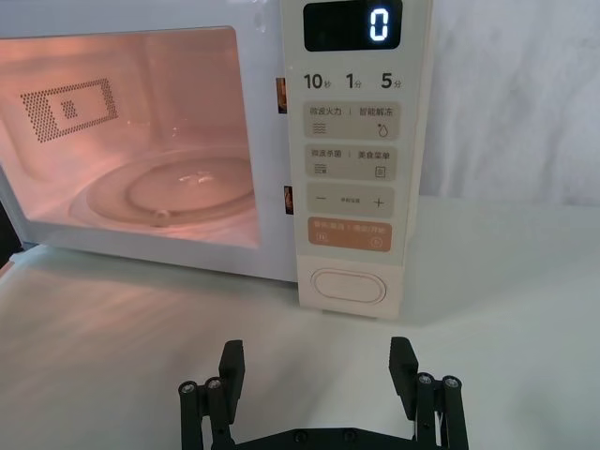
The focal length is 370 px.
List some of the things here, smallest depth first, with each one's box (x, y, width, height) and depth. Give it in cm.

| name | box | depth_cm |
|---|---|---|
| white microwave oven | [0, 0, 432, 318] | 24.0 |
| glass turntable plate | [86, 151, 168, 76] | 43.6 |

